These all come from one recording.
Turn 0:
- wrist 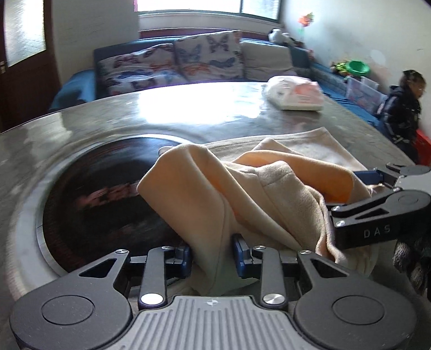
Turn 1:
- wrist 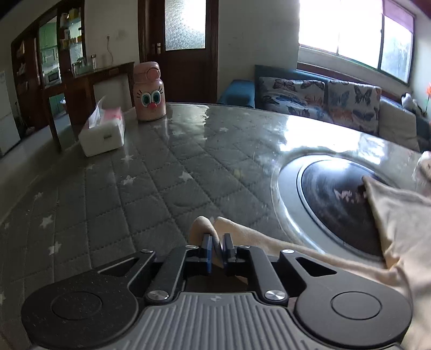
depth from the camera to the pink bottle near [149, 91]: 42.1 centimetres.
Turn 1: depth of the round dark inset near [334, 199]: 26.1 centimetres.
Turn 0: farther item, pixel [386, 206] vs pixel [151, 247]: Pixel [151, 247].
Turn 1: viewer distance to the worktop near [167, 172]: 29.8 centimetres.
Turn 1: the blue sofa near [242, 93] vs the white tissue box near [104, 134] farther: The blue sofa.
